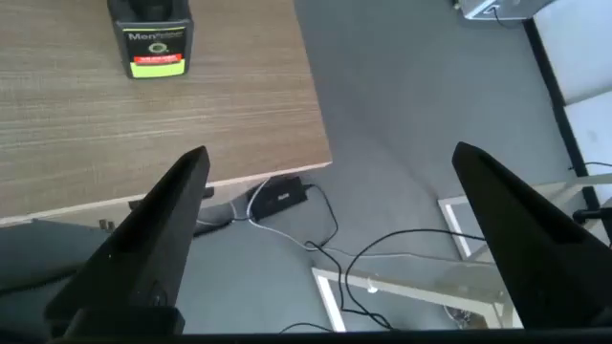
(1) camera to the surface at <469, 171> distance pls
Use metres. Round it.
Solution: Close to 0.11 m.
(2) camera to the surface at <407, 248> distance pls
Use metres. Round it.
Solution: Close to 1.37 m.
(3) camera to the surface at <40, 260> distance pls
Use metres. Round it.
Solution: Close to 0.81 m.
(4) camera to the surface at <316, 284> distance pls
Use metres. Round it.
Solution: Close to 1.15 m.
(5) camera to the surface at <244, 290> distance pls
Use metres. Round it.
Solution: Close to 1.04 m.
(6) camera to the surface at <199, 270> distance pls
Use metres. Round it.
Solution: Close to 1.00 m.
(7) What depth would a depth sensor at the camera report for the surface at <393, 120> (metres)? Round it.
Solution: 1.50 m.
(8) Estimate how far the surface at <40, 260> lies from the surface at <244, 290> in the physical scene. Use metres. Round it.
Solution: About 0.58 m apart.
